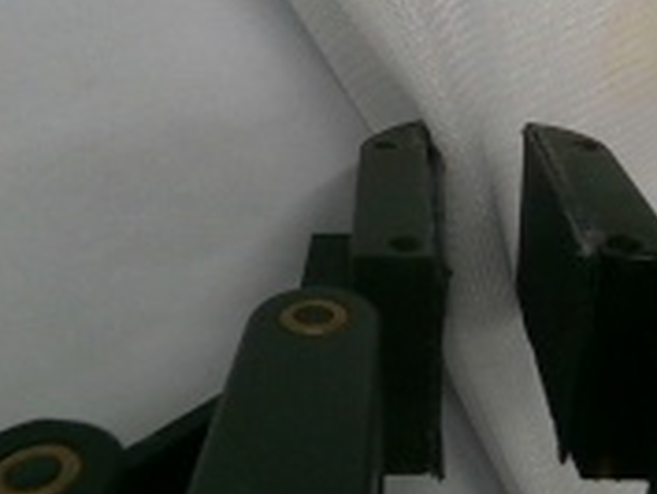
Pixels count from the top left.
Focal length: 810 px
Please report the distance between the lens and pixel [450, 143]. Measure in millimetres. About 99 millimetres.
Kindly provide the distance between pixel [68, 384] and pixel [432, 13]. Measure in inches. About 2.5 inches.
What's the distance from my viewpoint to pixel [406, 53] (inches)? About 3.8 inches.
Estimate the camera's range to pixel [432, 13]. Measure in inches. About 3.9 inches.
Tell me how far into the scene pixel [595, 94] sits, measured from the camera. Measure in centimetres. About 10.4 centimetres.
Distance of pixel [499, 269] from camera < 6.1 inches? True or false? True.
